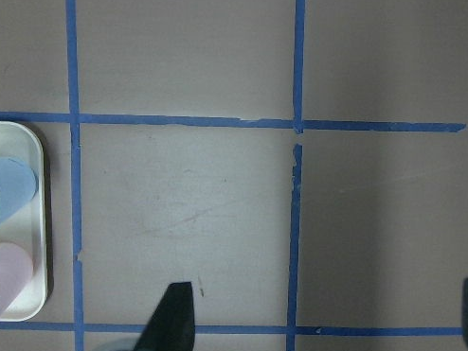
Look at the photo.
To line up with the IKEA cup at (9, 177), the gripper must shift left.
